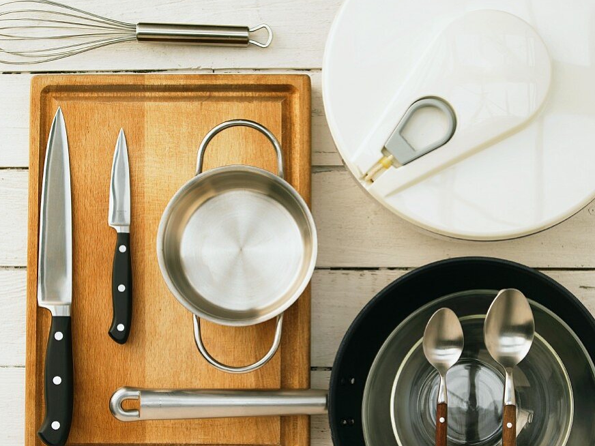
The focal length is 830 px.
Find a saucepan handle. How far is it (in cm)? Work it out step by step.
Pixel: (215, 403)
Opposite edges: (109, 404), (327, 402)
Apparent span = sqrt((327 - 109)**2 + (404 - 402)**2) = 218 px
Actual span ~ 19.5 cm
Distance from the camera = focal length * actual span / apparent span = 830 * 19.5 / 218 = 74.2 cm
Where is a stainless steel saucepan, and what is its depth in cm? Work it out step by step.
Pixel: (237, 245)
Opposite edges: (235, 372), (239, 119)
Apparent span = sqrt((239 - 235)**2 + (372 - 119)**2) = 253 px
Actual span ~ 23.6 cm
Distance from the camera = focal length * actual span / apparent span = 830 * 23.6 / 253 = 77.4 cm
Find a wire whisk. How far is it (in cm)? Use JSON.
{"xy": [77, 31], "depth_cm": 81.9}
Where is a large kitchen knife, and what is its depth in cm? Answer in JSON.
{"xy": [56, 286], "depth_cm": 77.8}
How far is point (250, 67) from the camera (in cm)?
81.1
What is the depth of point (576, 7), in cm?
73.0
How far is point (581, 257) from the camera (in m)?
0.801
